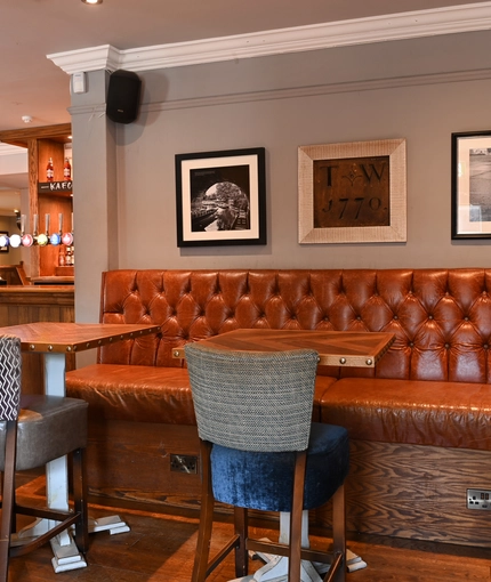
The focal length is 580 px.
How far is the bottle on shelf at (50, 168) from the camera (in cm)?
614.5
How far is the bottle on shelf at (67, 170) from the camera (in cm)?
621.9
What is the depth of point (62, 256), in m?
6.703
